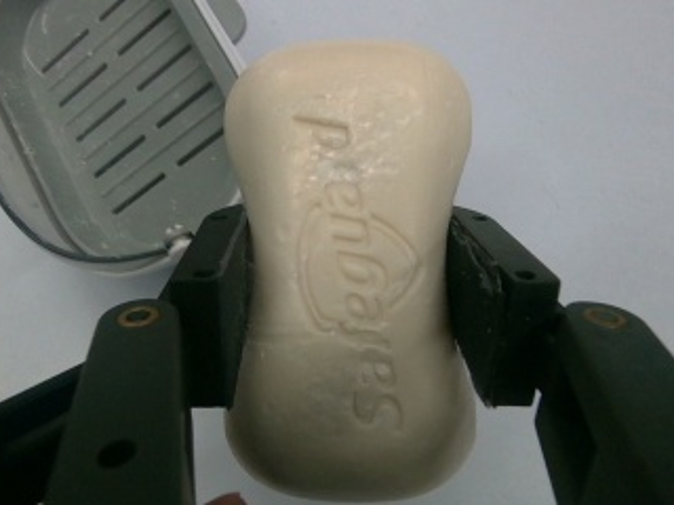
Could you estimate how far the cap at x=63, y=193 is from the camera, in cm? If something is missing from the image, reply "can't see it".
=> can't see it
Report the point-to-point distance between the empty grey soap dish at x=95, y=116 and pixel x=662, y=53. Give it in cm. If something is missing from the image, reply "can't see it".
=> Straight line: 23.1 centimeters.
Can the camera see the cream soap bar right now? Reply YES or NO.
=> YES
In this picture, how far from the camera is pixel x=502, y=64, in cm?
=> About 19.7 centimeters from the camera.
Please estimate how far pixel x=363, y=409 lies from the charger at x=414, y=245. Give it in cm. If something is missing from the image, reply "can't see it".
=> can't see it
